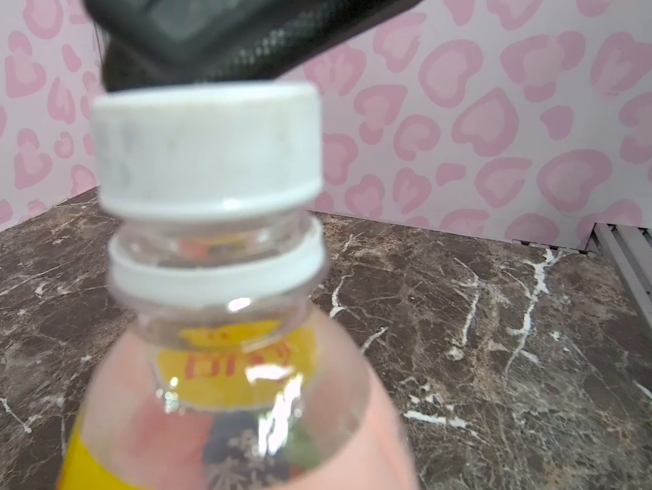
(1) What distance separates the white cap at (210, 149) from the camera? Use a full sentence.
Solution: The white cap at (210, 149) appears at a camera distance of 4.2 cm.
(2) I want to know how far the white cap at (210, 149) is from pixel (45, 103). Use a full sentence.
Solution: From the white cap at (210, 149) to pixel (45, 103) it is 68.5 cm.
(3) Looking at this photo, what's the depth of pixel (402, 97)? Use a full sentence.
Solution: Pixel (402, 97) is at a depth of 58.9 cm.
